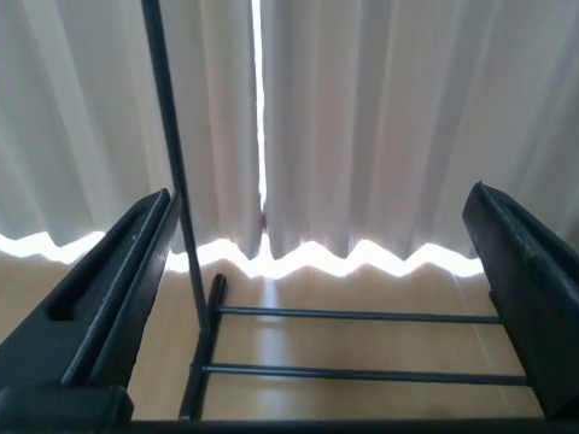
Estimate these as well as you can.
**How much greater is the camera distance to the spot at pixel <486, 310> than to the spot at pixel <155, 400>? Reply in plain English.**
Estimated 18.7 centimeters.

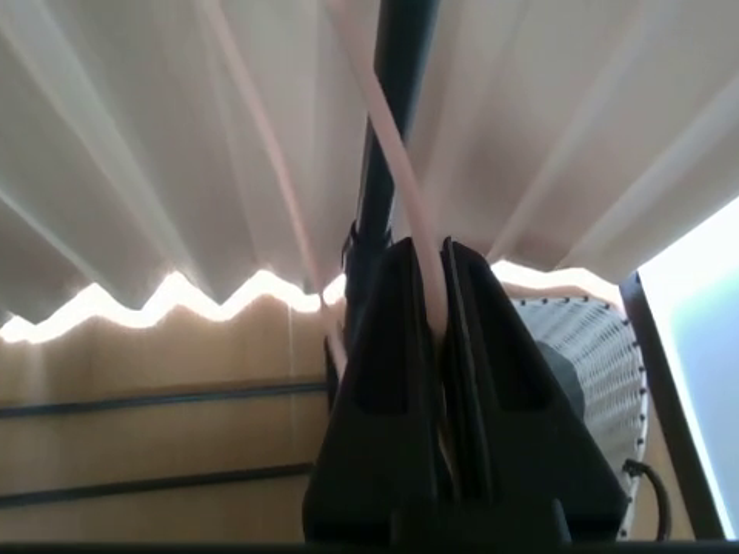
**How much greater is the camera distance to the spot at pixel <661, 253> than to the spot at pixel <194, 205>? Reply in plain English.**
Estimated 22.6 centimeters.

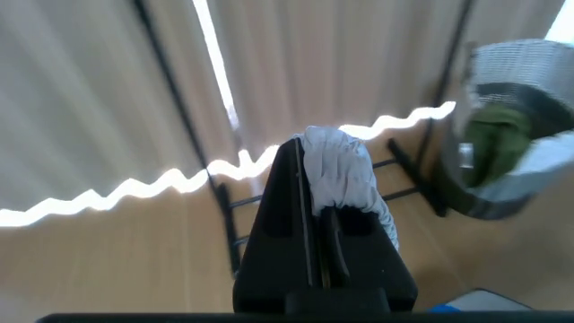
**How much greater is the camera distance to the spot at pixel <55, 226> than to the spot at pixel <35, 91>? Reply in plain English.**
Estimated 28.3 centimeters.

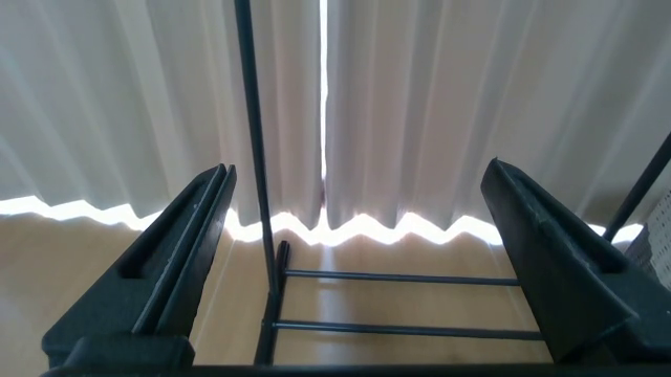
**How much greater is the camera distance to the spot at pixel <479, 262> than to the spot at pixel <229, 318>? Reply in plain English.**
Estimated 16.0 centimeters.

